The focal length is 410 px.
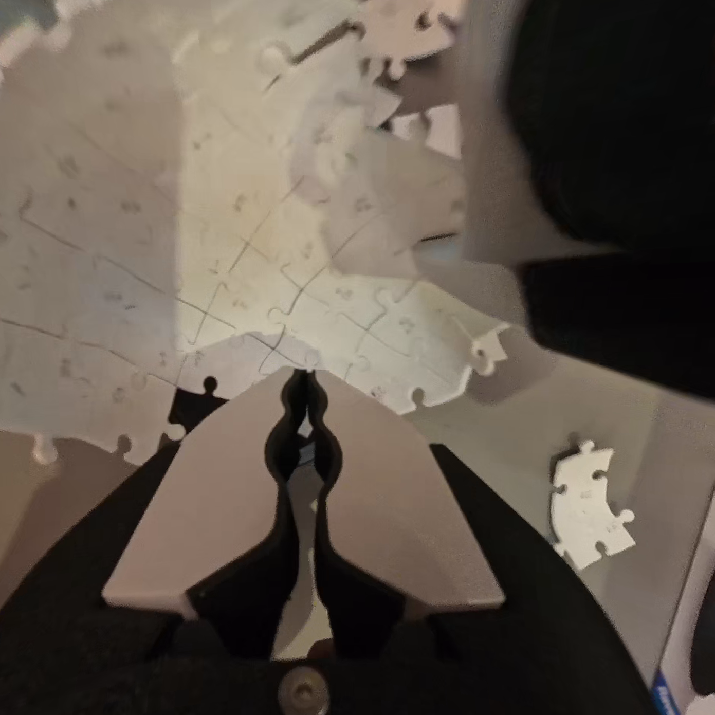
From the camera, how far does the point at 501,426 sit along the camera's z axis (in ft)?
0.625

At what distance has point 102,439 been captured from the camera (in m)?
0.112

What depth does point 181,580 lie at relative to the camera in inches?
2.30

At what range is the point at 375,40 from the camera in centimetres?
16.9

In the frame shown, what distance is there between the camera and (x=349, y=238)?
136mm

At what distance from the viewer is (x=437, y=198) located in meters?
0.118

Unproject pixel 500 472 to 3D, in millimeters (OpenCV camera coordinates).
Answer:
(63, 53, 191)

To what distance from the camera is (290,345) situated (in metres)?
0.156

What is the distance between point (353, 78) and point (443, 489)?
0.297 feet

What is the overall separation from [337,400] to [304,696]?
7.0 cm

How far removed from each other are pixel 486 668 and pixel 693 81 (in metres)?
0.069

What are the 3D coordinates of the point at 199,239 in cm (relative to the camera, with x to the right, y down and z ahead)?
(-4.7, -3.4, 12.3)

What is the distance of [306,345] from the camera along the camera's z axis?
156 mm

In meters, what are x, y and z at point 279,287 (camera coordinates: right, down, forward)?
(-0.028, -0.023, 0.146)

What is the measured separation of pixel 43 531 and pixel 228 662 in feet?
0.444

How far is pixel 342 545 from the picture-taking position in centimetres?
6.8

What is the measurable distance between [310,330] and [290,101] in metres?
0.072
